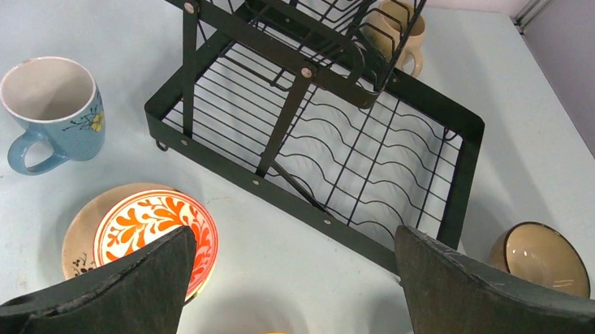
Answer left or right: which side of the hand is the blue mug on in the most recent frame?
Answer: Left.
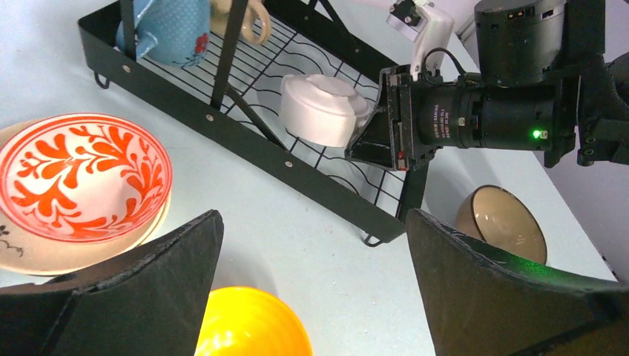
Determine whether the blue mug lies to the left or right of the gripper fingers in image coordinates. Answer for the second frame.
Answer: Left.
